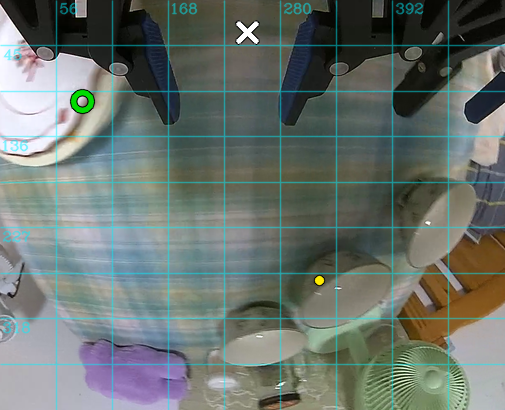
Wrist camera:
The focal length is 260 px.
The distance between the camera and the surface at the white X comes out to 18.3 centimetres.
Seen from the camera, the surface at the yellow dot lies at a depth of 27.3 centimetres.
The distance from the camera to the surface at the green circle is 14.5 centimetres.
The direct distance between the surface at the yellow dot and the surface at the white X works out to 25.9 centimetres.
